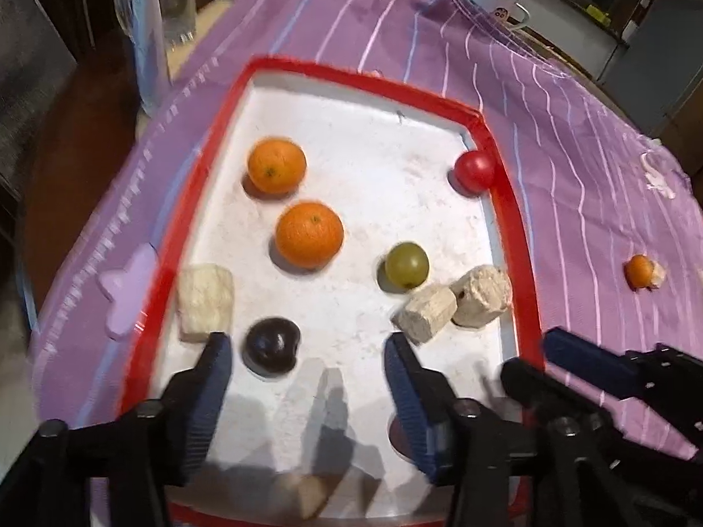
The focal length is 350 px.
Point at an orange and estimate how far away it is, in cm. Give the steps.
Pixel: (308, 229)
Edges: (284, 258), (332, 211)
Size in pixels = √((332 − 284)² + (258 − 211)²) = 67 px
True size ≈ 3.4 cm
Distance from the camera = focal length × true size / size in pixels = 350 × 3.4 / 67 = 17.8 cm
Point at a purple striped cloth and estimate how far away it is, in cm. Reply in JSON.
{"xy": [589, 206], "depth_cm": 27.6}
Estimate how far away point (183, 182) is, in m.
0.219
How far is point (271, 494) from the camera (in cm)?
13.2
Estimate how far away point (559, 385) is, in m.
0.095
